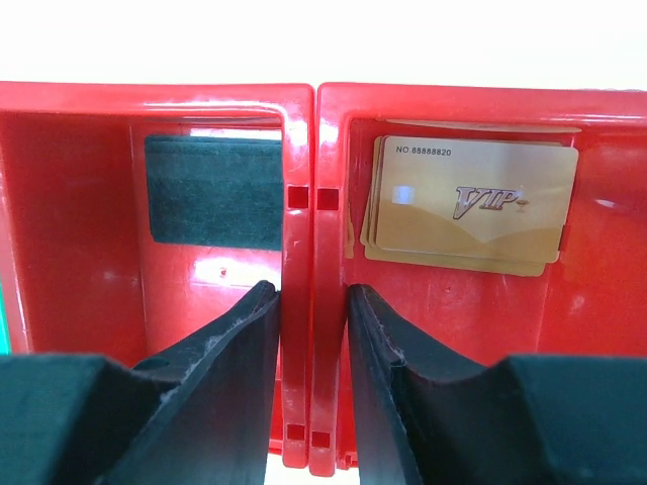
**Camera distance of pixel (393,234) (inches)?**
Roughly 7.2 in.

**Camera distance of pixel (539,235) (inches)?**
Roughly 6.9 in.

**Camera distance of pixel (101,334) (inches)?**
Roughly 7.2 in.

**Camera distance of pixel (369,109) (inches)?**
Roughly 4.3 in.

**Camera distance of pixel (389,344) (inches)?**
Roughly 3.3 in.

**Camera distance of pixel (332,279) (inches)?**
Roughly 4.9 in.

